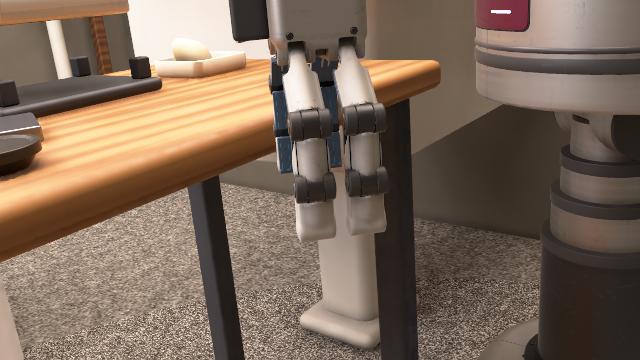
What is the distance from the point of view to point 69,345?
70.32 inches

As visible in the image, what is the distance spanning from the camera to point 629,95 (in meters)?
0.595

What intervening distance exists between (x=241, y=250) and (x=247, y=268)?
0.169 metres

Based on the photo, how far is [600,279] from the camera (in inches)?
29.75

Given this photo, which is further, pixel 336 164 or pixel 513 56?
pixel 513 56

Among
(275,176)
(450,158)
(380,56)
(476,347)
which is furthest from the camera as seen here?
(275,176)

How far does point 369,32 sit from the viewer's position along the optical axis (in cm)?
103.9

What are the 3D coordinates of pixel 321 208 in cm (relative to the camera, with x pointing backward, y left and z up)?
(-31.3, -0.1, -1.5)

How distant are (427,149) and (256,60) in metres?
1.449

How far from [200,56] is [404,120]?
0.321 m

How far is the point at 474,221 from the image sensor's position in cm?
234.7

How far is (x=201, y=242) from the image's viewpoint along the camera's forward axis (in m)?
1.193

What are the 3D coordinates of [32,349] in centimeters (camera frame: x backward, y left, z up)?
(-178.2, 86.3, -50.9)

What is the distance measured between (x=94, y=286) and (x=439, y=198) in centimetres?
136.3

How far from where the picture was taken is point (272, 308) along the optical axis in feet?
6.217

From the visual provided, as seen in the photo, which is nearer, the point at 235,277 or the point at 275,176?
the point at 235,277

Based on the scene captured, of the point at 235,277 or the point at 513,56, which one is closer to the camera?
the point at 513,56

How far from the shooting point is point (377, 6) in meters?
1.039

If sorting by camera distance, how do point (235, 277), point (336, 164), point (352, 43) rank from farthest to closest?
point (235, 277) → point (336, 164) → point (352, 43)

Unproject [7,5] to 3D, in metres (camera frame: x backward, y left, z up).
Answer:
(-0.634, 0.333, 0.186)

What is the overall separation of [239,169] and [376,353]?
165.1 centimetres

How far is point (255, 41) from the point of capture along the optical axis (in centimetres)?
116.7

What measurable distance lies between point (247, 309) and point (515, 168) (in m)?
1.090
